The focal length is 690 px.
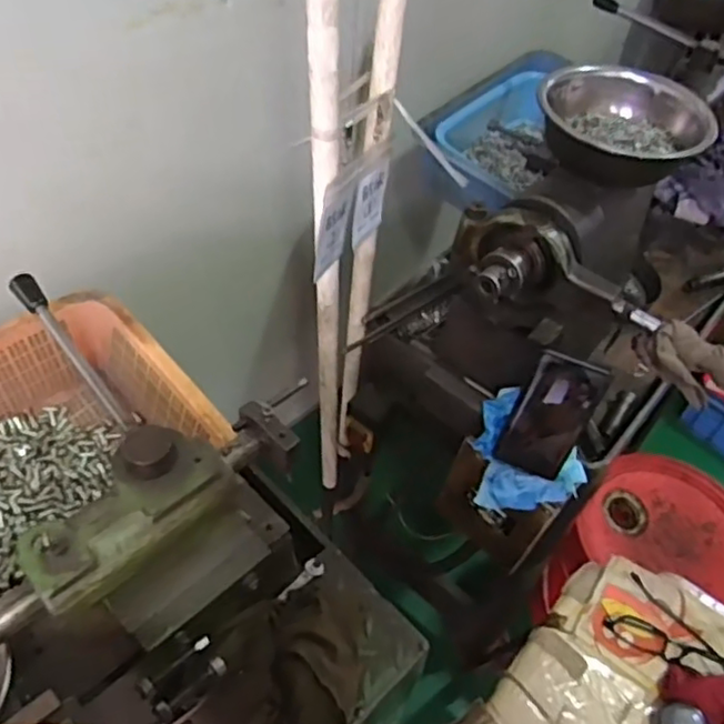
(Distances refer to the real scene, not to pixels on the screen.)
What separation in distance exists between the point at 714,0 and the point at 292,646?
1.850 m

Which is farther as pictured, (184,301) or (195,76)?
(184,301)

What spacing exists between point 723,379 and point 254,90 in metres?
0.690

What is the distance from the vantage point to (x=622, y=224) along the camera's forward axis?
2.783 ft

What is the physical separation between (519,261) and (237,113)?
0.485m

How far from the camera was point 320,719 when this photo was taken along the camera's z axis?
0.592 metres

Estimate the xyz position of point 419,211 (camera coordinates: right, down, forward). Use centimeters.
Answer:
(12.4, -32.7, 150.4)

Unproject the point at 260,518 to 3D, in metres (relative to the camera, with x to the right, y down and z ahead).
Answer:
(-0.091, 0.140, 0.622)

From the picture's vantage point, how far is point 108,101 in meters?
0.823

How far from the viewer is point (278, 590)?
675mm

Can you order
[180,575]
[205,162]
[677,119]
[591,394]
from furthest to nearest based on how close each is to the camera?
[205,162] → [677,119] → [591,394] → [180,575]

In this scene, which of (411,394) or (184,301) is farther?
(184,301)

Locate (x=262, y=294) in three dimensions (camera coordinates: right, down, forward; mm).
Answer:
(-175, -118, 1221)

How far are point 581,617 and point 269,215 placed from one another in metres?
0.739

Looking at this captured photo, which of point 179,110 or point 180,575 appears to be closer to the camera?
point 180,575

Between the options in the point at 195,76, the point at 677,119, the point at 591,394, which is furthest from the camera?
the point at 195,76

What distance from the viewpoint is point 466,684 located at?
1.332m

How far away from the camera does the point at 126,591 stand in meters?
0.538

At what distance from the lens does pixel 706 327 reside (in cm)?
110.0

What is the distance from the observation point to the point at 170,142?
91.8 cm

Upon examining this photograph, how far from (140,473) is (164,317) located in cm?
61.3

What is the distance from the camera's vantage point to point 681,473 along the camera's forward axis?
1.243 metres

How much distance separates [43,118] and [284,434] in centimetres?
51.0
